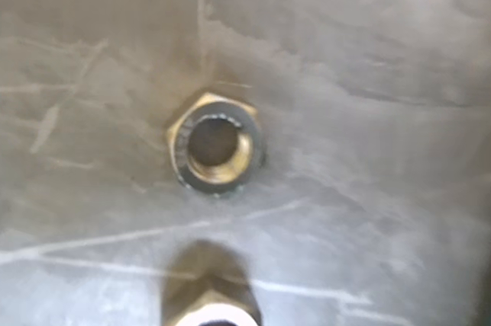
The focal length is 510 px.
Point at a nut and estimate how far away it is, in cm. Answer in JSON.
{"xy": [212, 138], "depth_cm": 12.5}
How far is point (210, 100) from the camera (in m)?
0.115
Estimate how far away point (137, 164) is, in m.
0.123
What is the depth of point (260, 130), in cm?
11.8
